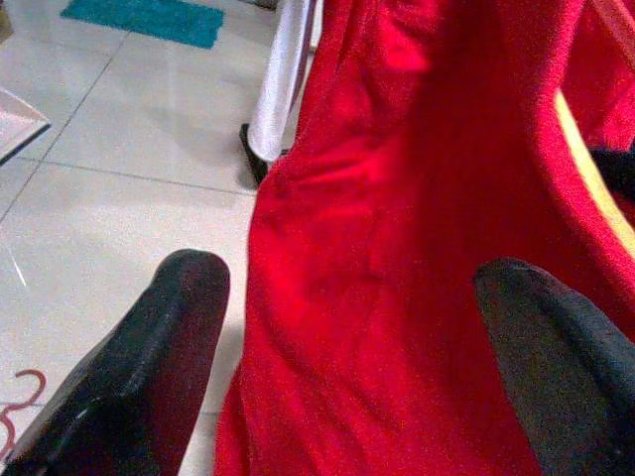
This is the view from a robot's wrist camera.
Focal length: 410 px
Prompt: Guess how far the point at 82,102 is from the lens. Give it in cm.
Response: Approx. 104.5 cm.

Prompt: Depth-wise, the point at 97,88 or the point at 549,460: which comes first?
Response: The point at 549,460.

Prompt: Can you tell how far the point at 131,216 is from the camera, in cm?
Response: Approx. 87.8 cm.

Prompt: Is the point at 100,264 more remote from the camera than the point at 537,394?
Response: Yes.

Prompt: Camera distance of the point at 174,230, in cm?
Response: Approx. 88.0 cm.

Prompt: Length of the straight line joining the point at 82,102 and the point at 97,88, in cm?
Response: Approx. 7.1 cm.

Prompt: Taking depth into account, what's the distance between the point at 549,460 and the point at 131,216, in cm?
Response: Approx. 92.7 cm.

